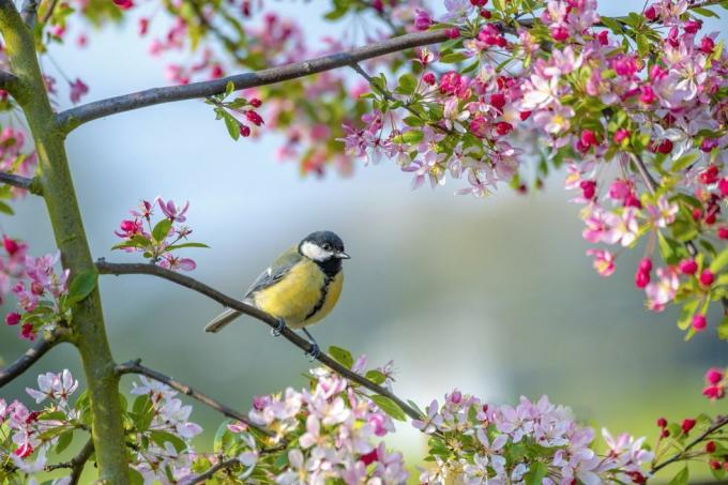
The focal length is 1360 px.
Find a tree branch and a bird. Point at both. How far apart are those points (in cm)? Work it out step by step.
Tree branch: pixel (243, 80), depth ≈ 90.7 cm
Bird: pixel (297, 286), depth ≈ 123.0 cm
Difference in the image plane ≈ 14.9 cm
Depth difference = 123.0 − 90.7 = 32.3 cm
Distance = √(difference in the image plane² + depth difference²) = √(14.9² + 32.3²) = 35.6 cm
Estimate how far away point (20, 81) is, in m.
0.864
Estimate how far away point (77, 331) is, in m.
0.849
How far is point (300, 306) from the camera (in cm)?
122.5
